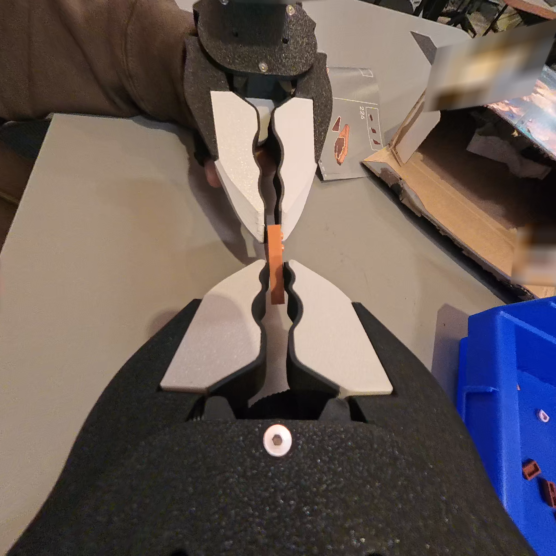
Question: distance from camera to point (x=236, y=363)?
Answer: Roughly 2.8 in.

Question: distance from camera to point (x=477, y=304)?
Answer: Roughly 9.6 in.

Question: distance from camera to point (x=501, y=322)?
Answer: Roughly 6.8 in.

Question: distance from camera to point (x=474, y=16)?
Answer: Roughly 127.2 in.

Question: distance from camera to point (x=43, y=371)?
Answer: Roughly 5.8 in.

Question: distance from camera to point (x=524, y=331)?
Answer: Roughly 7.0 in.

